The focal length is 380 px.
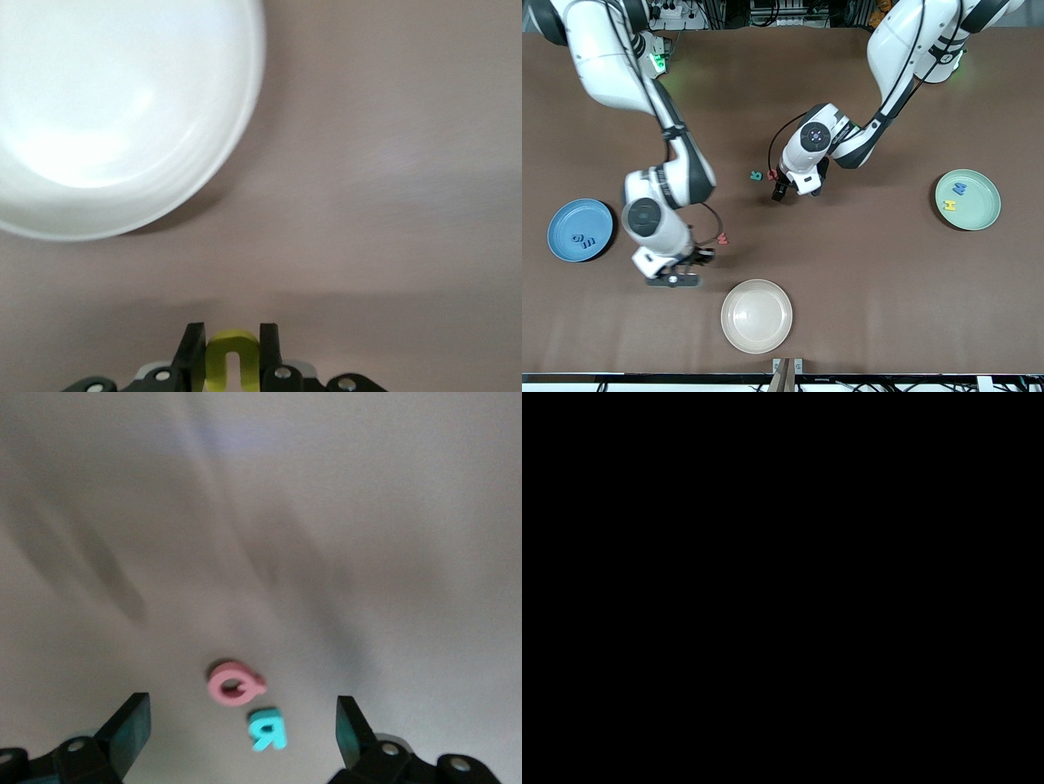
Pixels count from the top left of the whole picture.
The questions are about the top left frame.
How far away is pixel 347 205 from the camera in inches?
8.58

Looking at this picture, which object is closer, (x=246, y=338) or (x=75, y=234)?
(x=246, y=338)

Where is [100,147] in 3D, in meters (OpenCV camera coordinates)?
(-0.093, -0.028, 0.216)

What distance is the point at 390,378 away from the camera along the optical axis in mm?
216

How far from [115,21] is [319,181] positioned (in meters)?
0.150

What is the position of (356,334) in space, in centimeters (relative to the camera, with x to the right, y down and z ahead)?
(5.5, 8.1, 21.7)

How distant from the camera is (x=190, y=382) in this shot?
0.404 ft

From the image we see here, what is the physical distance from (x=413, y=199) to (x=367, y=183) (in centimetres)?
2.9

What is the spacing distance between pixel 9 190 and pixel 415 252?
0.232 metres

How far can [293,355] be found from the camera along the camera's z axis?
217 millimetres

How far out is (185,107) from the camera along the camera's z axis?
21.3cm

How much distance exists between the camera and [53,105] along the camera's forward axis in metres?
0.218

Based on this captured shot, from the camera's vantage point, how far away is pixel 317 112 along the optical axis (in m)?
0.219

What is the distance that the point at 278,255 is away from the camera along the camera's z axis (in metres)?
0.218

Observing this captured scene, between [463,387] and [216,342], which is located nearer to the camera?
[216,342]

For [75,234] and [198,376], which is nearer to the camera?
[198,376]

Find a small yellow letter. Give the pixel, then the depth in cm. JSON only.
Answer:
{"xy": [232, 346], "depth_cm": 15.1}

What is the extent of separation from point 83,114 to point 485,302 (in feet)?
0.844
